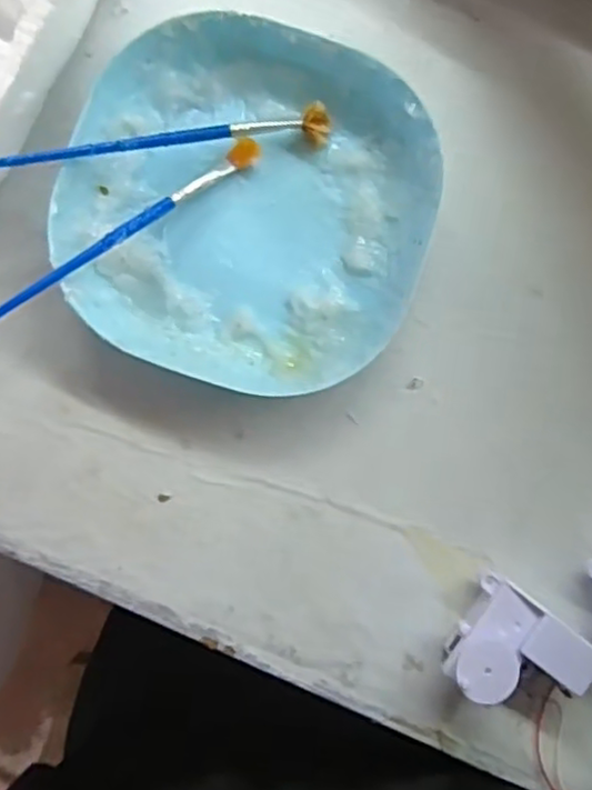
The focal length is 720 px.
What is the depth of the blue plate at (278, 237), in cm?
27.2
